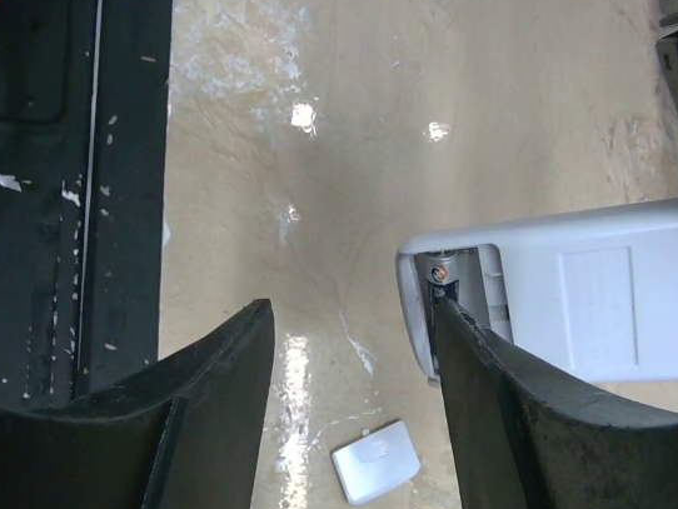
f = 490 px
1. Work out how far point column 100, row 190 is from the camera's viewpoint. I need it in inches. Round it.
11 in.
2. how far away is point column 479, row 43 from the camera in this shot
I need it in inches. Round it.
14 in.
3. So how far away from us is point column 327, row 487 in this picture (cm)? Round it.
29 cm.
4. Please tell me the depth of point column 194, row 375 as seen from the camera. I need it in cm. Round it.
9 cm.
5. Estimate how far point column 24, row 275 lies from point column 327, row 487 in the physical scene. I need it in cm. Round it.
20 cm.
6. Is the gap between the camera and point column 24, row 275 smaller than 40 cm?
Yes.
